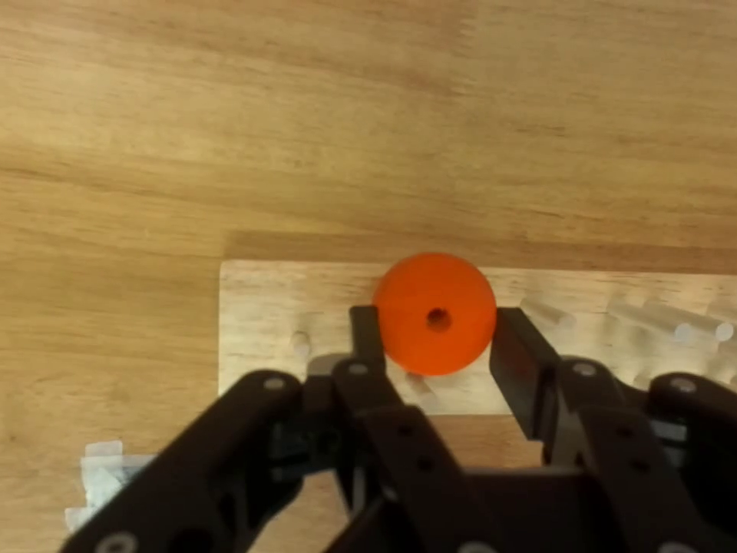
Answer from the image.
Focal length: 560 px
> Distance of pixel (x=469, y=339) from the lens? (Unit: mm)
165 mm.
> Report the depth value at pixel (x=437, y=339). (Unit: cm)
16.4 cm.
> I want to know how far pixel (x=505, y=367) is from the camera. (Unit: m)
0.159 m.
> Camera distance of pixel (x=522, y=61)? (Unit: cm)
20.1 cm.
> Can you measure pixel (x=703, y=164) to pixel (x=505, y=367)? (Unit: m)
0.126 m.
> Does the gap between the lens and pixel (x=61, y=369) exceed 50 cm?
No.
